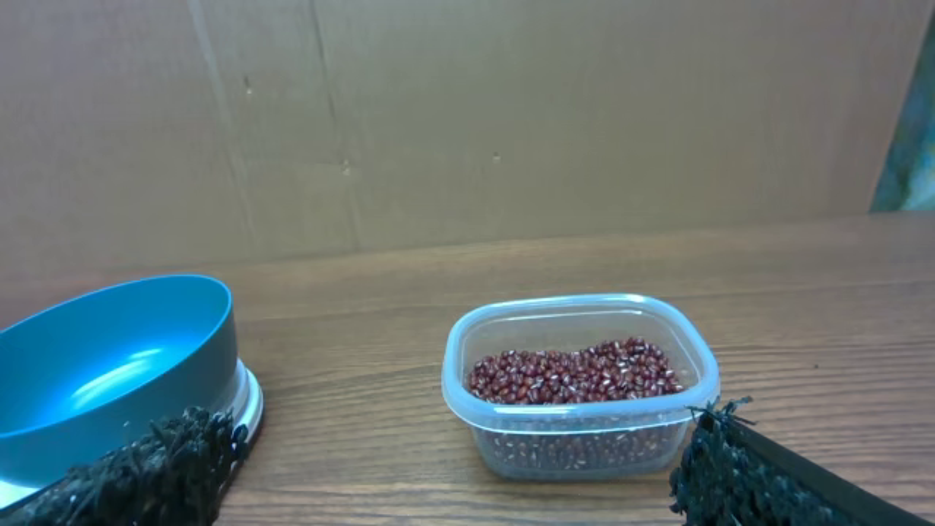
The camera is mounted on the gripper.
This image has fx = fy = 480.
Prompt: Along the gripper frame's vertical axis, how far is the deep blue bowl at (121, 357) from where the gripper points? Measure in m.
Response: 0.152 m down

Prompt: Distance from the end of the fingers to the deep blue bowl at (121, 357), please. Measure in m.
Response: 0.388 m

